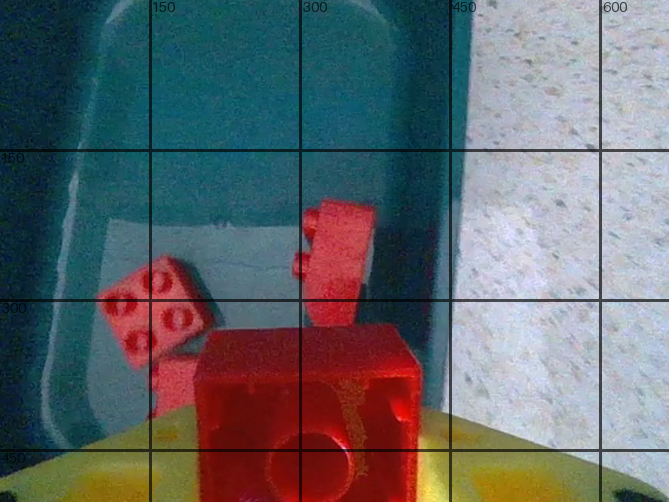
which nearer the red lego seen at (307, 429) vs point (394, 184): The red lego seen at (307, 429)
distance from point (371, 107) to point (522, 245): 0.08 m
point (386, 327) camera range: 0.09 m
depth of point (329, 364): 0.08 m
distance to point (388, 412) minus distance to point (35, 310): -0.13 m
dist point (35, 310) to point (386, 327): 0.18 m
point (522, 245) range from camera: 0.22 m
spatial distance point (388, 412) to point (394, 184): 0.15 m
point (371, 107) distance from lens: 0.22 m
